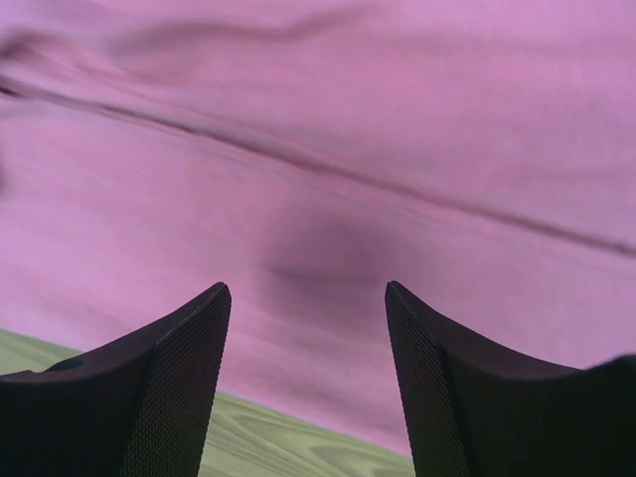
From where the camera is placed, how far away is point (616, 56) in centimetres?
12.8

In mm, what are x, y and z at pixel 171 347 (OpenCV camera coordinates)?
(-36, 25, 94)

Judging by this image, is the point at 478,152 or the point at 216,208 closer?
the point at 478,152

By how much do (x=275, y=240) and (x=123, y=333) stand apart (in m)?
0.098

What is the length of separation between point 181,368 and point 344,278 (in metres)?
0.086

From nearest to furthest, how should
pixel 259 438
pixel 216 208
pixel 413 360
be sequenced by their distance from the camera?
pixel 413 360 → pixel 216 208 → pixel 259 438

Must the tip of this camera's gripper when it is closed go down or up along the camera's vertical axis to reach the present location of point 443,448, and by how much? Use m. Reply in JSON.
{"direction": "down", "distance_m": 0.024}

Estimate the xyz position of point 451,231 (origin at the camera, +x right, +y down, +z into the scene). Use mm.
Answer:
(53, -4, 157)

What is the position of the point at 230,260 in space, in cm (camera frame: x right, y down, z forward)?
(-4.0, 0.9, 17.4)

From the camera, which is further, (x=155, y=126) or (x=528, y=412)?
(x=155, y=126)

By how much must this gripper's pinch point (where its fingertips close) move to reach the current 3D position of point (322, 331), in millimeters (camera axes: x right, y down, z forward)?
(6, 22, 33)

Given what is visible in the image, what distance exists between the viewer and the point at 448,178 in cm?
15.0

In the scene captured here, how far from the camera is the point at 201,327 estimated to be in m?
0.116

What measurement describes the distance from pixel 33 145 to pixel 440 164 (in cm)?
16.9

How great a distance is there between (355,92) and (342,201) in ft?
0.136

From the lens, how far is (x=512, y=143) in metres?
0.143

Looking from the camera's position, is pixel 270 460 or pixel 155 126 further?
pixel 270 460

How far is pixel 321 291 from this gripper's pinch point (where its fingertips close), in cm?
2.7

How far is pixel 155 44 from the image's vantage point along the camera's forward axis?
0.470ft

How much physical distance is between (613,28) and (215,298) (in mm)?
157

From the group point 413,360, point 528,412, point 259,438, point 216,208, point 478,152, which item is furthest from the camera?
point 259,438

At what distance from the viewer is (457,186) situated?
0.151 m

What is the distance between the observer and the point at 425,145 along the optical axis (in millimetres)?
147

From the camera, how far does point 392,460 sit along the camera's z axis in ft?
0.670

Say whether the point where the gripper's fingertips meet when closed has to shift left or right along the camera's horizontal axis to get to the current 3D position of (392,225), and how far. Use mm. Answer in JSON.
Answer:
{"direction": "right", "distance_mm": 34}

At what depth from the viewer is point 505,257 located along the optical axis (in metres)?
0.158

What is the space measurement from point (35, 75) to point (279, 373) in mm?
164
